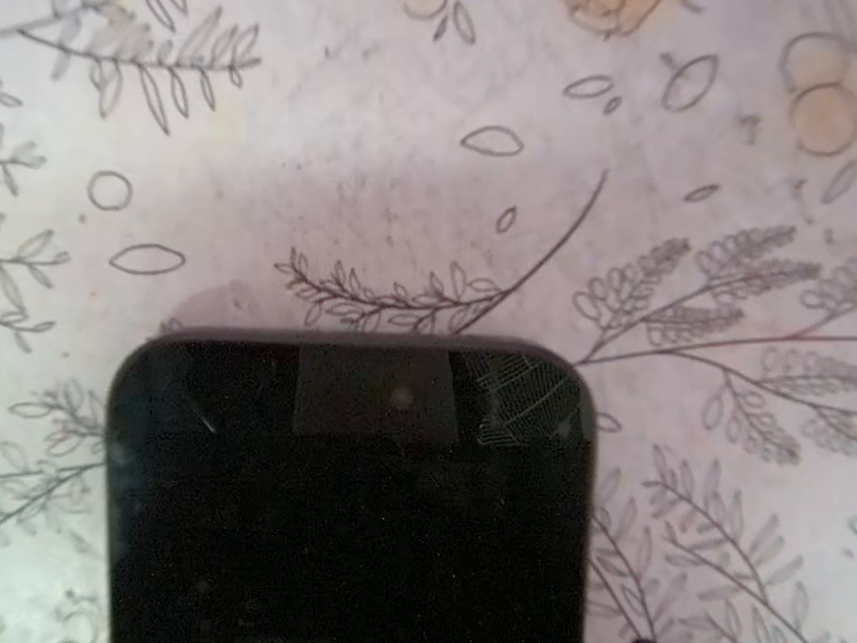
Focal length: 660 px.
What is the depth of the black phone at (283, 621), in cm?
9.9
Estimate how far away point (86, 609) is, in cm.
10.8
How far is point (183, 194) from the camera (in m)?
0.102
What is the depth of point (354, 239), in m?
0.102
